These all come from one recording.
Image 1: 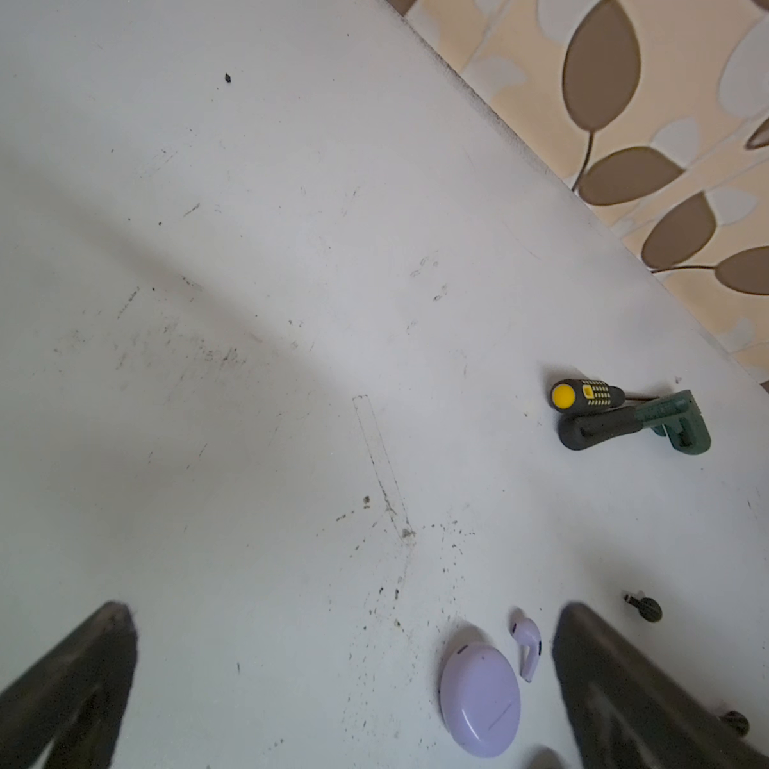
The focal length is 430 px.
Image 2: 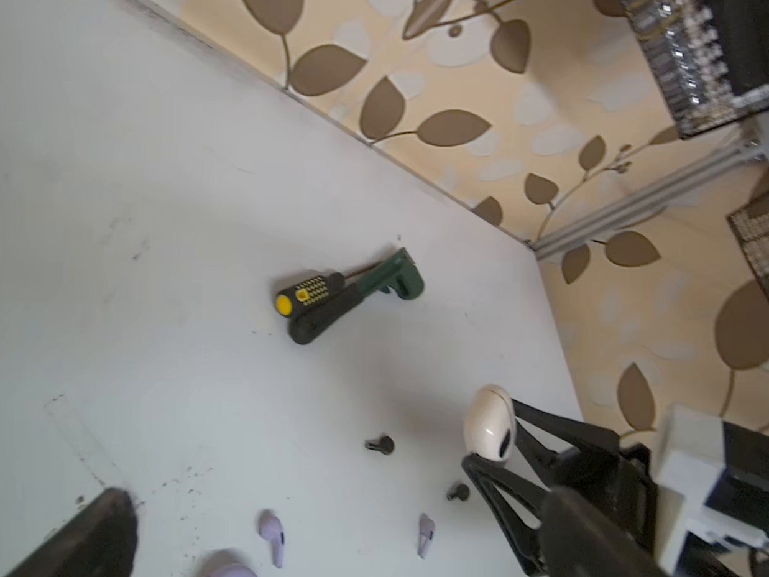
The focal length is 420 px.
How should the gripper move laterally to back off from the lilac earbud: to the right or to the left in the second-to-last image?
left
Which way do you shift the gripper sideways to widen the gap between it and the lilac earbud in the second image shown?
right
